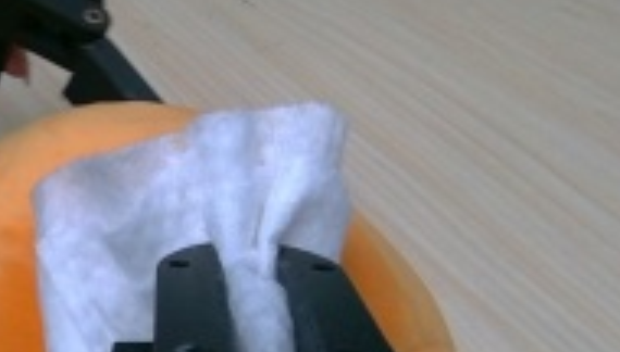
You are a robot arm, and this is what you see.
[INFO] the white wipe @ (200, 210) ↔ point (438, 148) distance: 22 centimetres
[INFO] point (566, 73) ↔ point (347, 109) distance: 11 centimetres
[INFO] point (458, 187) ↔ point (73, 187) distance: 21 centimetres
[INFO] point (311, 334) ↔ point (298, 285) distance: 1 centimetre
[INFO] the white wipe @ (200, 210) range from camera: 11 centimetres
